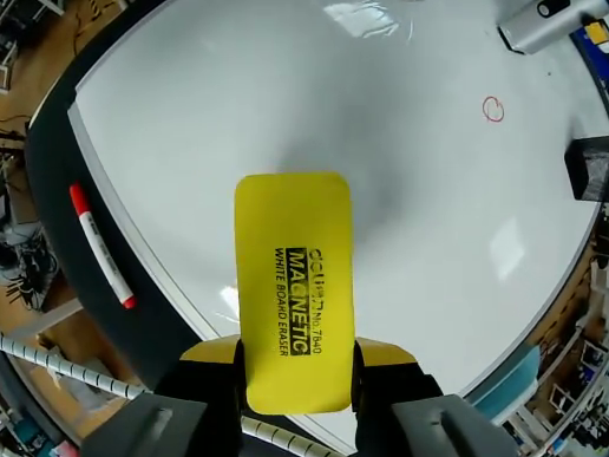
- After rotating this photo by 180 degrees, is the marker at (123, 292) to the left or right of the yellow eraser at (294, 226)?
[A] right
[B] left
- A
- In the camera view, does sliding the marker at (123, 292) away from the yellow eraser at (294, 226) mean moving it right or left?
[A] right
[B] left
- B
